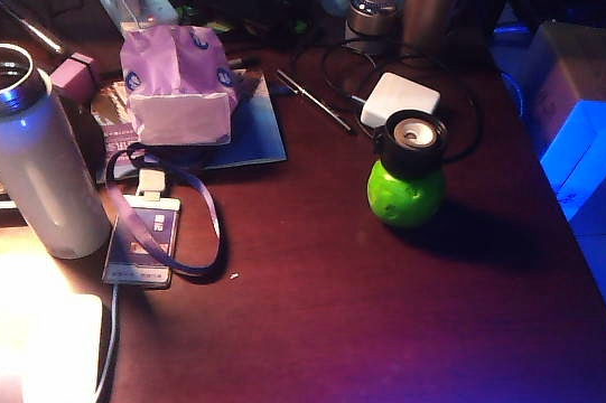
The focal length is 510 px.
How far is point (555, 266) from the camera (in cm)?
54.9
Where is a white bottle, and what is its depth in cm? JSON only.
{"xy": [9, 110], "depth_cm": 35.2}
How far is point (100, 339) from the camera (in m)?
0.451
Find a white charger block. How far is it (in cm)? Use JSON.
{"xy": [395, 93], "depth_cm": 63.6}
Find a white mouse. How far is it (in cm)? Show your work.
Position in the image: (62, 345)
Opposite edges: (25, 354), (98, 359)
Span in the image = sqrt((98 - 25)^2 + (359 - 354)^2) = 73 px
Actual span: about 6.3 cm
Distance = focal length * actual span / span in the image = 510 * 6.3 / 73 = 44.0 cm
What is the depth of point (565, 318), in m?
0.516
